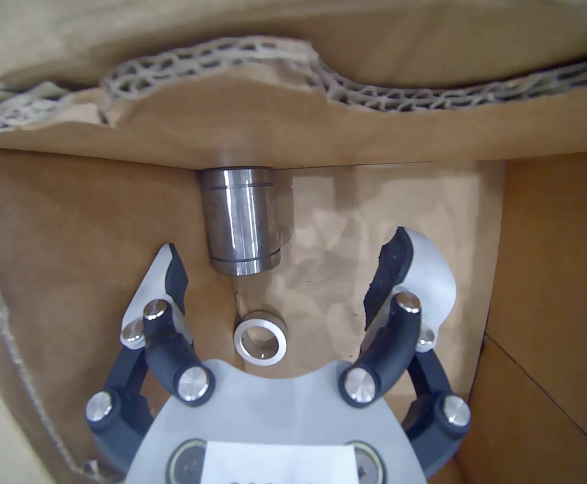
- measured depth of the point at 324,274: 186 mm
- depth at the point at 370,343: 69 mm
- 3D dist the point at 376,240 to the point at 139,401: 166 mm
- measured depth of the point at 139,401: 68 mm
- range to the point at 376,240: 171 mm
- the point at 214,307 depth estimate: 172 mm
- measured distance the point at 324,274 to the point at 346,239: 36 mm
